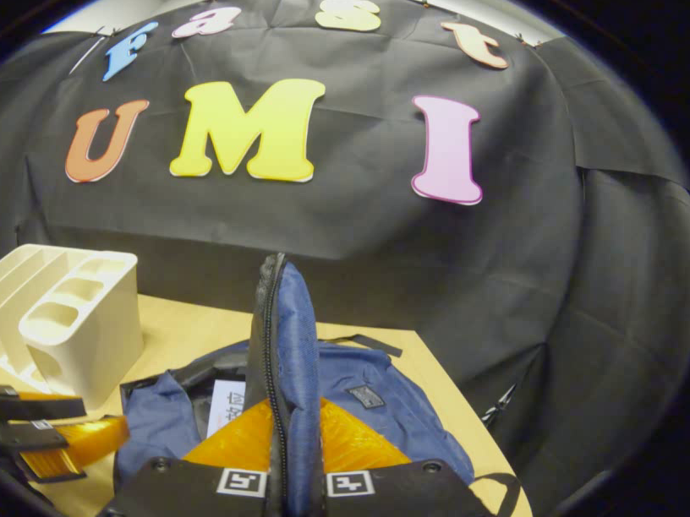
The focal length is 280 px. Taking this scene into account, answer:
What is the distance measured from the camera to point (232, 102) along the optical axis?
51.4 centimetres

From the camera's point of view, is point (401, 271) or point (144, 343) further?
point (401, 271)

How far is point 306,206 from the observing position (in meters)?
0.574

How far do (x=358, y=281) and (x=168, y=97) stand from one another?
76.6 cm

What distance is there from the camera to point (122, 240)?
1.729 ft

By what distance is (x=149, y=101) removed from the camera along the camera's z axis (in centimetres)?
47.6

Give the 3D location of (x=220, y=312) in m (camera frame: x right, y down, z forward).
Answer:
(-0.298, 0.147, 0.587)

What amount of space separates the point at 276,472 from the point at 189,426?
28.2cm

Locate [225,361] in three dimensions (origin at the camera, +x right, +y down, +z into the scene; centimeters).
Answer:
(-17.0, 16.8, 33.6)

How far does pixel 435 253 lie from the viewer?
613mm

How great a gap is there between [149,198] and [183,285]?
0.273m

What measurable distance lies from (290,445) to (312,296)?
0.553m

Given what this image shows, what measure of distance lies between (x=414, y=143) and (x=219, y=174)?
450 mm

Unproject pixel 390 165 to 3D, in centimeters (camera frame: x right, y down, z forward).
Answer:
(10.4, -22.9, 55.5)

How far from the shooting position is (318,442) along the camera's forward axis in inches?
3.15

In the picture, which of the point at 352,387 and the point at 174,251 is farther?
the point at 174,251

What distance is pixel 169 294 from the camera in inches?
22.98

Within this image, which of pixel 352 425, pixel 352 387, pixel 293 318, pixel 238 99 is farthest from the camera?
pixel 238 99

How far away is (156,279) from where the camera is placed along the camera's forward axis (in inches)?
22.38

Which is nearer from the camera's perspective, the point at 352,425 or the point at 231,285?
the point at 352,425

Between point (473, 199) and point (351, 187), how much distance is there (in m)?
0.272

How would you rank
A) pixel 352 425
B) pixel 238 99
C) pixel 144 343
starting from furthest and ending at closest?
pixel 238 99
pixel 144 343
pixel 352 425

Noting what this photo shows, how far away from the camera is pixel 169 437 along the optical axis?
0.195m
